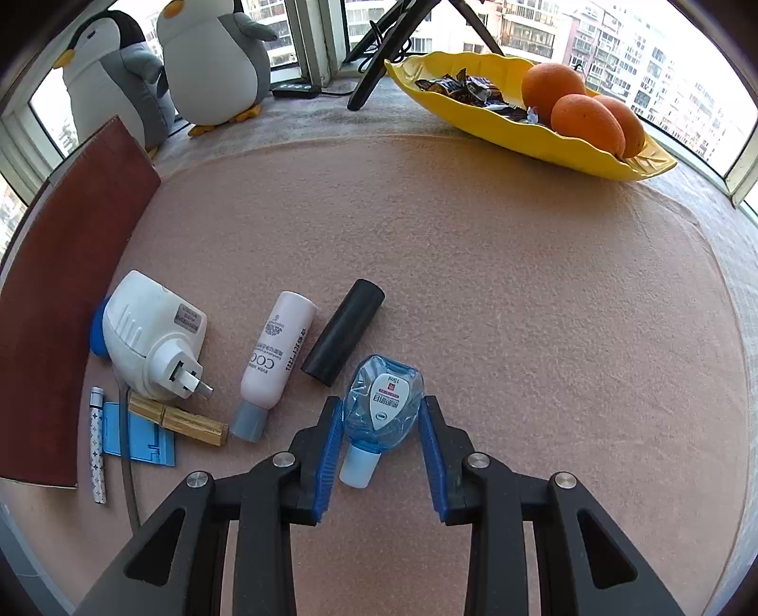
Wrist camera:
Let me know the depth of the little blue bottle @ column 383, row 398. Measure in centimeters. approximately 10.9 cm
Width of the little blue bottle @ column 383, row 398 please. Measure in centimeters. approximately 2.6 cm
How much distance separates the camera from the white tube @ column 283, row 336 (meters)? approximately 0.126 m
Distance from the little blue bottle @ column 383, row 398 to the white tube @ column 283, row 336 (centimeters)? approximately 5.3 cm
